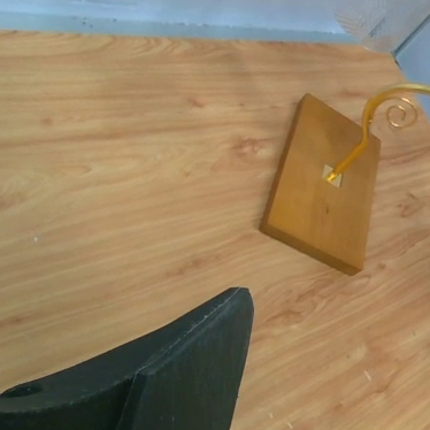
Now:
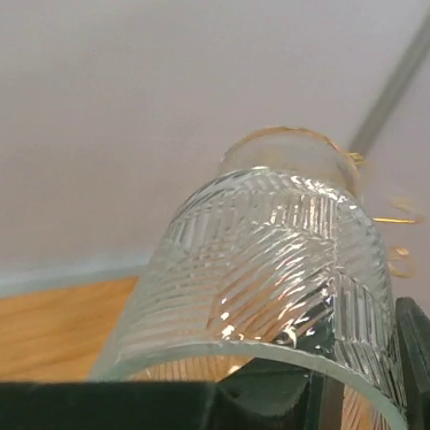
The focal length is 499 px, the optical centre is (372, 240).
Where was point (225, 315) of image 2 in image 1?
moved
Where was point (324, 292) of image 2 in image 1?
moved
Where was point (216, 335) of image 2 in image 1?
moved
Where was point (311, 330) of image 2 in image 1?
moved
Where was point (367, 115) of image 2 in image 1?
out of view
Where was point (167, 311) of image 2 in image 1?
moved
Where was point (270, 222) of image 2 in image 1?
moved
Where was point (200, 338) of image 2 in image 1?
moved
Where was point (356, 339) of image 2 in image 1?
moved
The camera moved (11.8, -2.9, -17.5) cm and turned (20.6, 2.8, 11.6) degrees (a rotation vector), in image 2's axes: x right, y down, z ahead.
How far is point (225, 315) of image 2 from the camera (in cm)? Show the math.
Same point in image 1: it moved, so can't triangulate
Depth by eye ≈ 9.8 cm
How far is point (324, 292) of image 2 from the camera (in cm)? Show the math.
Same point in image 1: it moved, so can't triangulate
Depth by eye ≈ 10.8 cm
